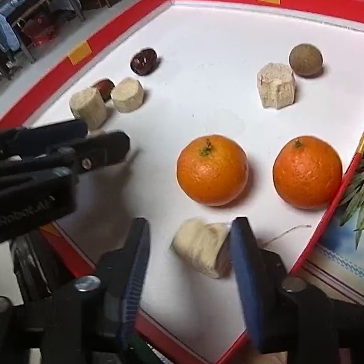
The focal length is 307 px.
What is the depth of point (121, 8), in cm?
313.8
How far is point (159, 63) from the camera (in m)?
0.254
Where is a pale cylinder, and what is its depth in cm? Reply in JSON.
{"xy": [202, 247], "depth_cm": 11.7}
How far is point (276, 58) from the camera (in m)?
0.215
